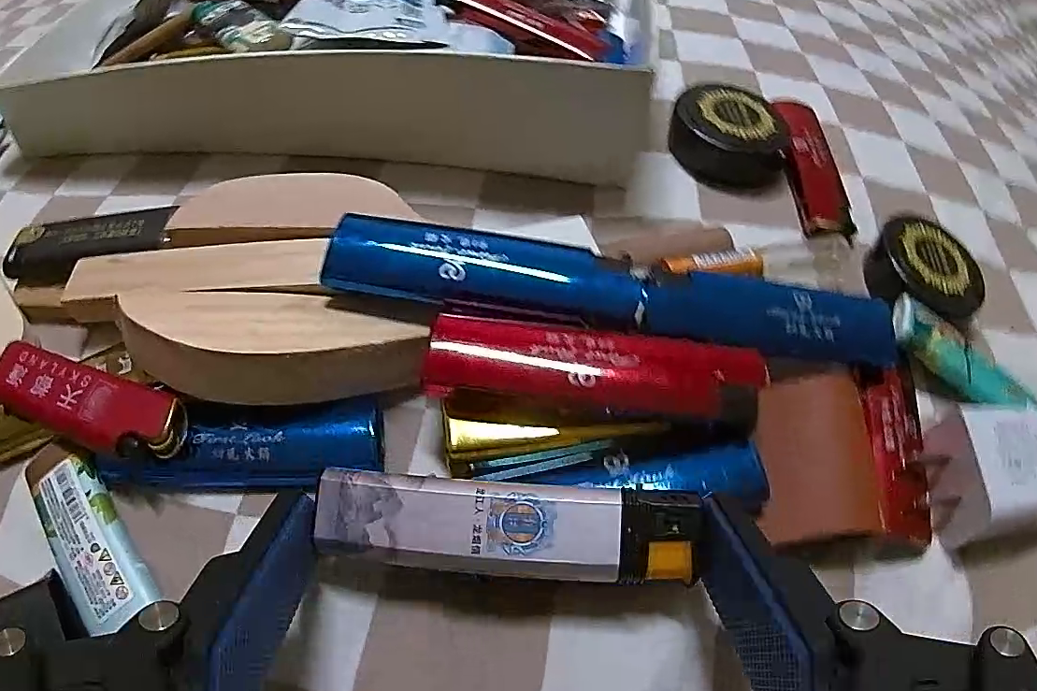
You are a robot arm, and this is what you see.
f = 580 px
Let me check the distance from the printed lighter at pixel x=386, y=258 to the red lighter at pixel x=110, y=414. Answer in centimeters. 8.2 cm
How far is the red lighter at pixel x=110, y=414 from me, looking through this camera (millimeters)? 118 mm
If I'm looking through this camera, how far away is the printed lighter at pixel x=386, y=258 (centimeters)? 14.0 cm
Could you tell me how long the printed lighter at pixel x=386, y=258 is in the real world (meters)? 0.080 m
